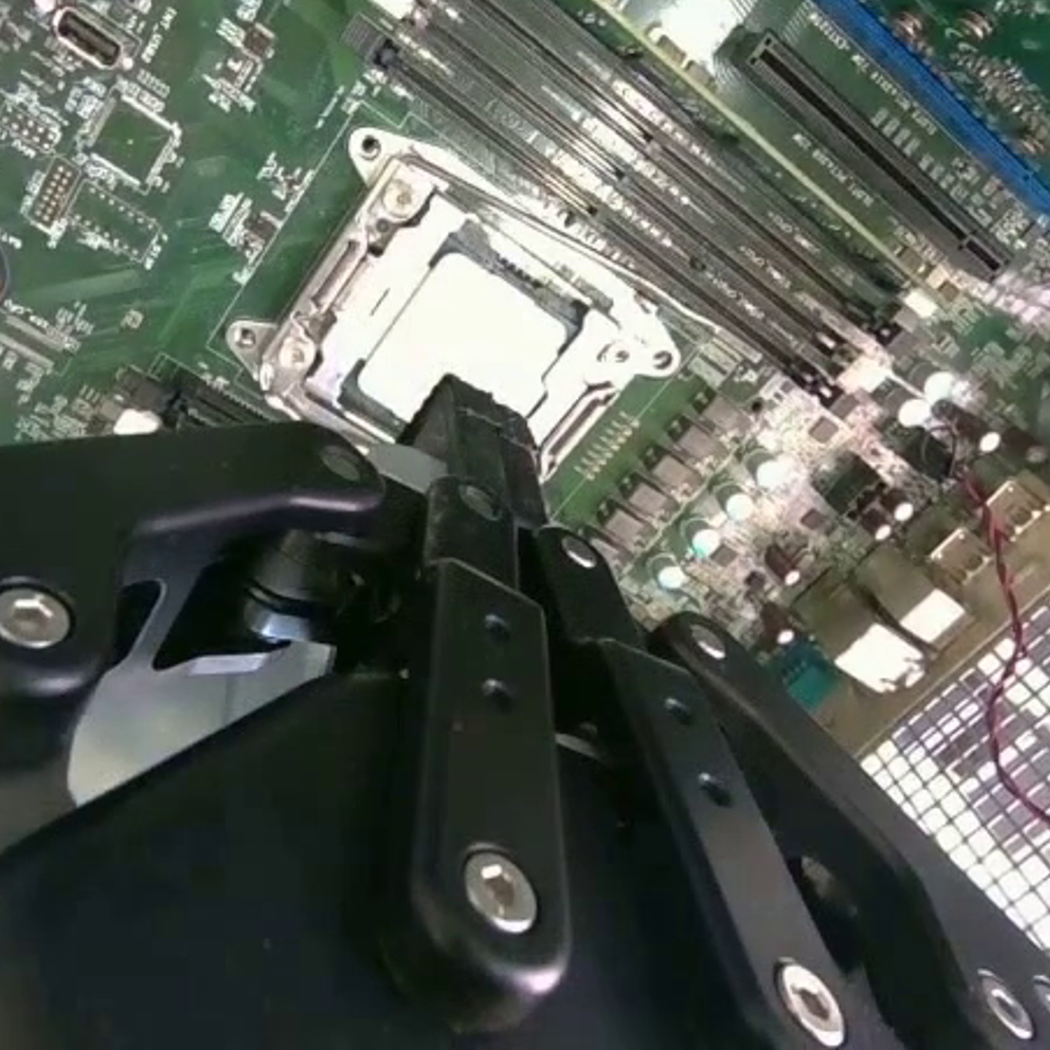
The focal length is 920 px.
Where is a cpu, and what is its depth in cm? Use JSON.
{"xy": [458, 335], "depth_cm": 23.2}
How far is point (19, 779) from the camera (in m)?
0.072
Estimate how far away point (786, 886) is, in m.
0.077
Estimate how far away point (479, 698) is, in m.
0.083
